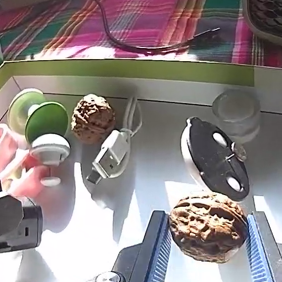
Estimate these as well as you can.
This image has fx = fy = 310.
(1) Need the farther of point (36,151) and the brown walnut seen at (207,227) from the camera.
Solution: Between point (36,151) and the brown walnut seen at (207,227), the greater distance from the camera belongs to point (36,151).
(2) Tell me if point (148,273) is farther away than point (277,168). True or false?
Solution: false
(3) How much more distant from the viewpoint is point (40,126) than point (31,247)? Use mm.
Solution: Point (40,126) is farther from the camera than point (31,247) by 36 mm.
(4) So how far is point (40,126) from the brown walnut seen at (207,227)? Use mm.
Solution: Measured in 3D, the distance from point (40,126) to the brown walnut seen at (207,227) is 128 mm.
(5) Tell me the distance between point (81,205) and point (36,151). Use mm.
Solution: The actual distance between point (81,205) and point (36,151) is close to 43 mm.
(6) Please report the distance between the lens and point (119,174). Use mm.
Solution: By my estimate, point (119,174) is 178 mm from the camera.
